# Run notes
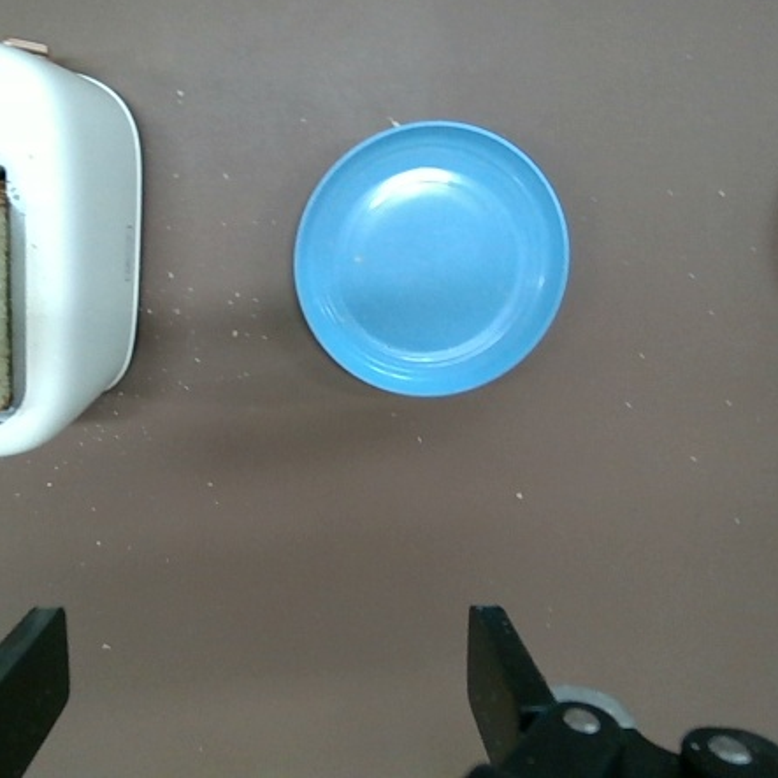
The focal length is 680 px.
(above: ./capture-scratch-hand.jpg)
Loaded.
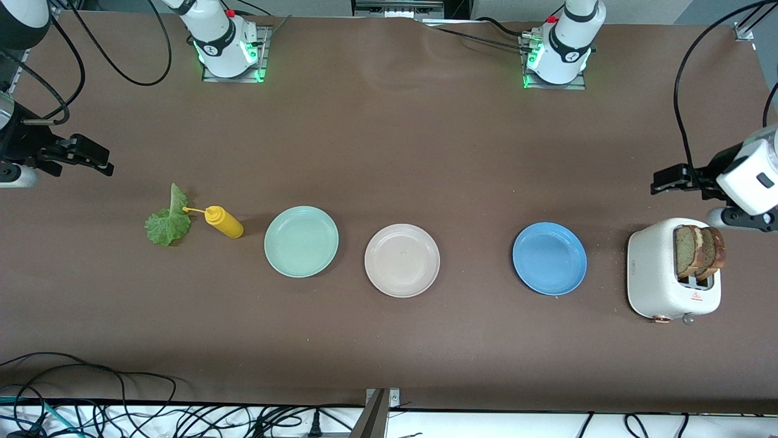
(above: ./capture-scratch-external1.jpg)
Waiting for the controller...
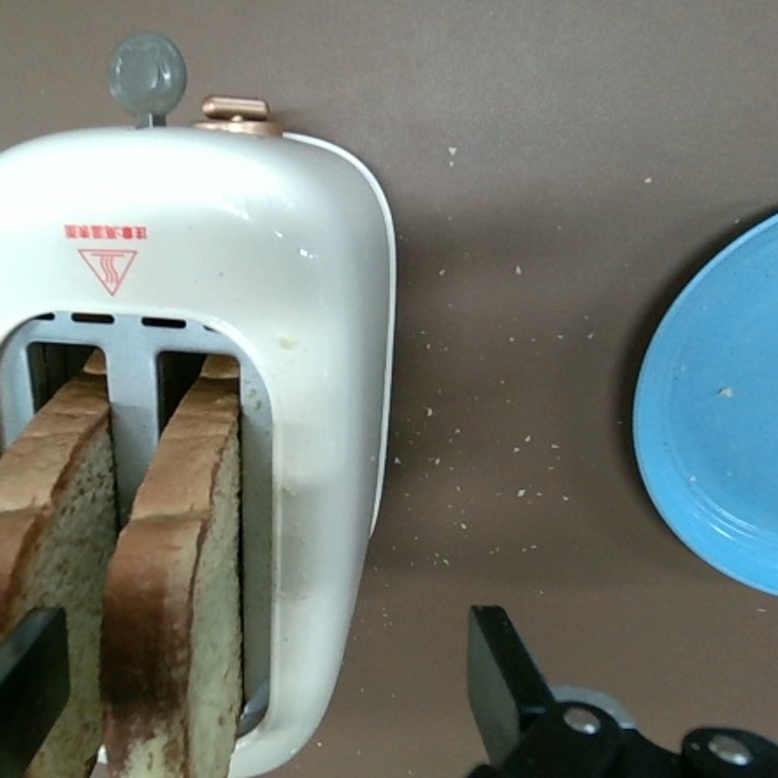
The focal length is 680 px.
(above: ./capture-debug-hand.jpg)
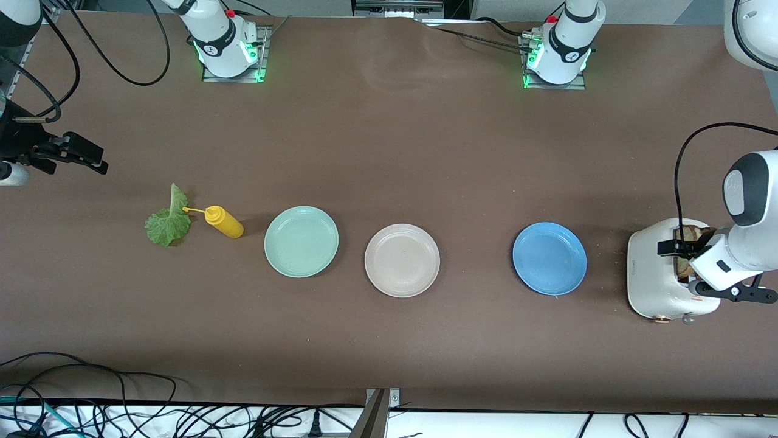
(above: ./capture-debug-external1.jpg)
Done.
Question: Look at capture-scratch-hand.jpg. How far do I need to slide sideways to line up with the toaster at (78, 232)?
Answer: That's 115 mm left.

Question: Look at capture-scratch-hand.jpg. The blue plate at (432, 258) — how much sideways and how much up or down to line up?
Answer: Roughly 99 mm right and 110 mm up.

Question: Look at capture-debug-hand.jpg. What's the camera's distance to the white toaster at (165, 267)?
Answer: The white toaster at (165, 267) sits about 186 mm away.

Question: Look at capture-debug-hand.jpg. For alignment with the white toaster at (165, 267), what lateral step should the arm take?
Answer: 30 mm left, more or less.

